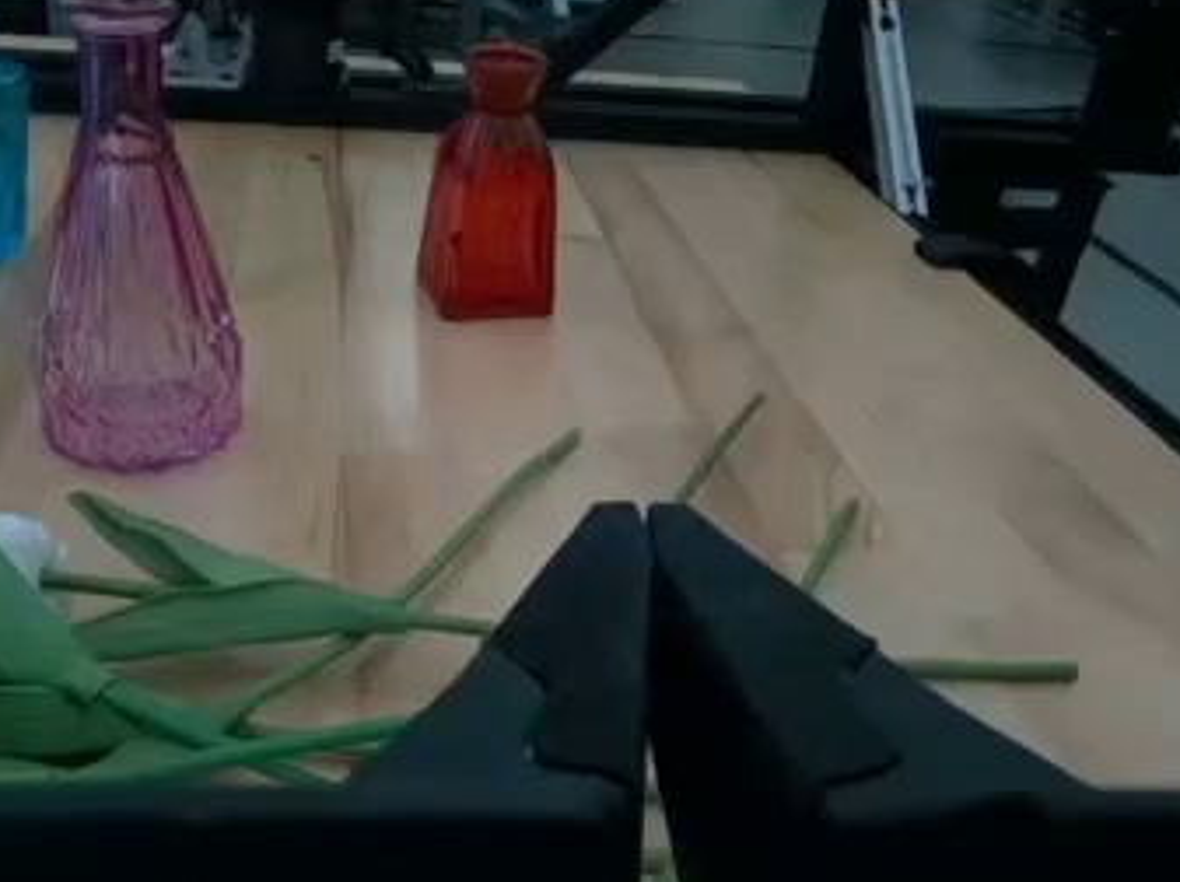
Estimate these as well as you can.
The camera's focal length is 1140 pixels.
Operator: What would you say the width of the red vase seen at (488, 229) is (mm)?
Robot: About 53 millimetres.
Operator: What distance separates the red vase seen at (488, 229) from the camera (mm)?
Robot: About 483 millimetres.
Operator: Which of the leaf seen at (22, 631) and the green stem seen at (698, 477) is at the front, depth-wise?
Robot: The leaf.
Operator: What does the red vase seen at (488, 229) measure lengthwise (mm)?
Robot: About 113 millimetres.
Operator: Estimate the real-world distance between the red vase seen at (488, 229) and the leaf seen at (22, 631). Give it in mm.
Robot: About 264 millimetres.
